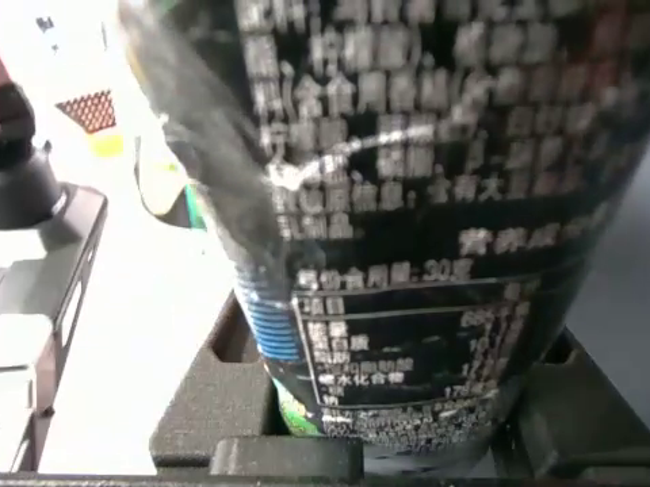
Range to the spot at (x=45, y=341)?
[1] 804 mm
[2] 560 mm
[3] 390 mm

[3] 390 mm

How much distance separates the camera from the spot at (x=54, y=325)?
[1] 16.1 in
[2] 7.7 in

[1] 16.1 in

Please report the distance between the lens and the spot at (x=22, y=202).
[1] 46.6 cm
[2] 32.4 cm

[1] 46.6 cm

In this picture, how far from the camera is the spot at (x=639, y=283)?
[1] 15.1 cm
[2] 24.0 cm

[2] 24.0 cm

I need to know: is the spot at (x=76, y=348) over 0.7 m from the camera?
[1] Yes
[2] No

[2] No

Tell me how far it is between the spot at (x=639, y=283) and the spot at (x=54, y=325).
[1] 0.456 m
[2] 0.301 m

[1] 0.456 m

